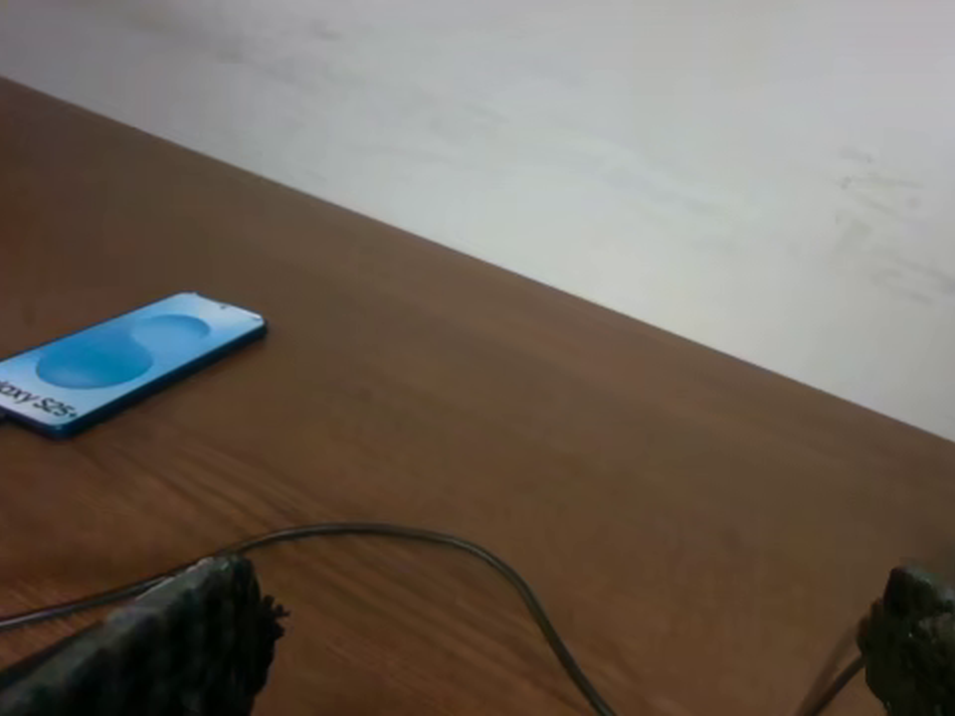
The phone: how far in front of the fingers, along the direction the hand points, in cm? 24.1
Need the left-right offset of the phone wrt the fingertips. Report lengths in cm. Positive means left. 28.3
